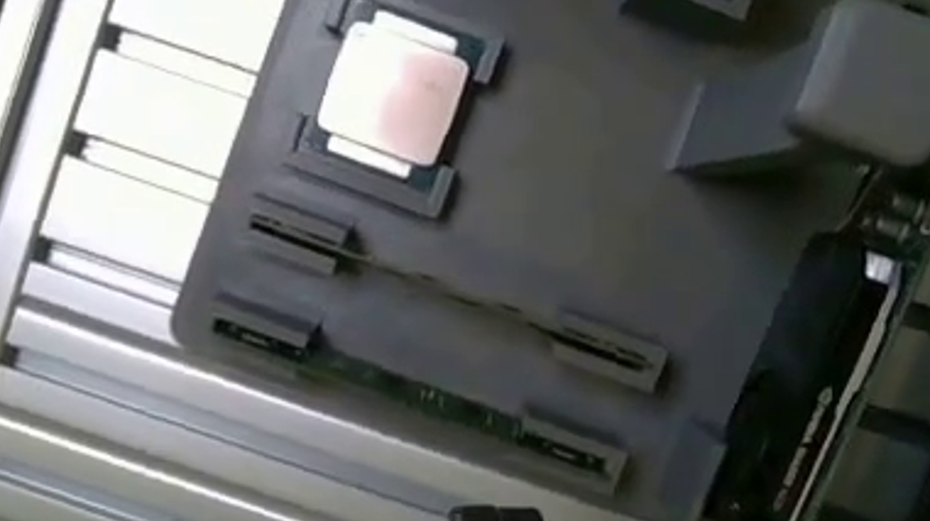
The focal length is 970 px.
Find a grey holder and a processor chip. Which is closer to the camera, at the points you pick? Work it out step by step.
Grey holder: at (865, 91), depth ≈ 19.0 cm
Processor chip: at (397, 91), depth ≈ 31.5 cm
Comparison: 19.0 < 31.5
Closer to the camera: grey holder
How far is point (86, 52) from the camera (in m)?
0.340
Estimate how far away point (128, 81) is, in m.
0.340
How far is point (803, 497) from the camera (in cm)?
25.9
